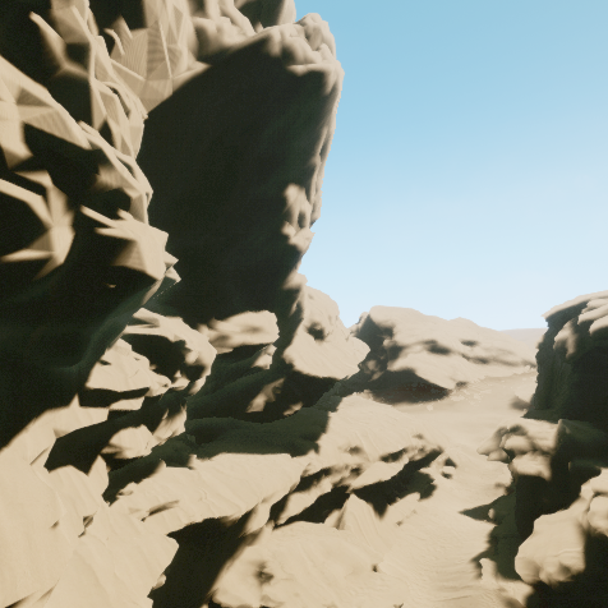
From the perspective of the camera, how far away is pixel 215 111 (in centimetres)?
2441

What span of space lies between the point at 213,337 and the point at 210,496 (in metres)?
9.60

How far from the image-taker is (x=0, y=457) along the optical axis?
1015 centimetres

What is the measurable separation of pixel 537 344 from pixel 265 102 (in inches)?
1448

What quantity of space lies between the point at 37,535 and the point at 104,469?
25.3ft

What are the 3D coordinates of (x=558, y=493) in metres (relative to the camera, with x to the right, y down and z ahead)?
(16.69, 12.35, 26.22)

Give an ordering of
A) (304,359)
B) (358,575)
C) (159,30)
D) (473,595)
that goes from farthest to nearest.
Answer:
(304,359) → (473,595) → (358,575) → (159,30)

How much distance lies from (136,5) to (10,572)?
19837 millimetres

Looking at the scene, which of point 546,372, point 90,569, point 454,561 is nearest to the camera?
point 90,569

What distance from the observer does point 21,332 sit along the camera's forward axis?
11028 mm

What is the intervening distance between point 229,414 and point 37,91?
3021 cm

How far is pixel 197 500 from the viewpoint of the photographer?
20.7 m

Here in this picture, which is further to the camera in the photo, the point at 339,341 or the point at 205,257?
the point at 339,341

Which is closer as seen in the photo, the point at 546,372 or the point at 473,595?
the point at 473,595

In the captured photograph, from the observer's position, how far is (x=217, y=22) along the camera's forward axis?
23.3m

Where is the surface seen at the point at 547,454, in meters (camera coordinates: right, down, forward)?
(17.27, 10.58, 28.36)

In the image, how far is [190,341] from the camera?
73.9 feet

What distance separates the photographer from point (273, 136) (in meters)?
28.1

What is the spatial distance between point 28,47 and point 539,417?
4305 centimetres

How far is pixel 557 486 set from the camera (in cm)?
2666

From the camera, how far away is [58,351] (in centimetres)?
1183

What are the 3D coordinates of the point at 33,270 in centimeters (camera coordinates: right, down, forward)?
(-625, -81, 988)

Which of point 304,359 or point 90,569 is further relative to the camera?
point 304,359
